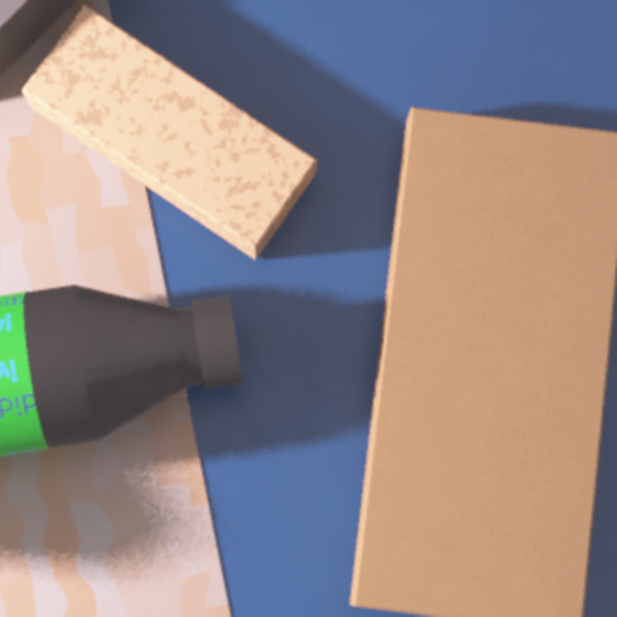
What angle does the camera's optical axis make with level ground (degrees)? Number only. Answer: 82
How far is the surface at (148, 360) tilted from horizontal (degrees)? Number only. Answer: 27
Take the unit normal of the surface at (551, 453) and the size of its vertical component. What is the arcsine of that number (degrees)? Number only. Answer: 90
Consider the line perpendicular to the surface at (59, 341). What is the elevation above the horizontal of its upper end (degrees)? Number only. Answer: 80
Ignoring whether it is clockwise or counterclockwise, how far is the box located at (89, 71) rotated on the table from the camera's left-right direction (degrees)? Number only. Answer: 34
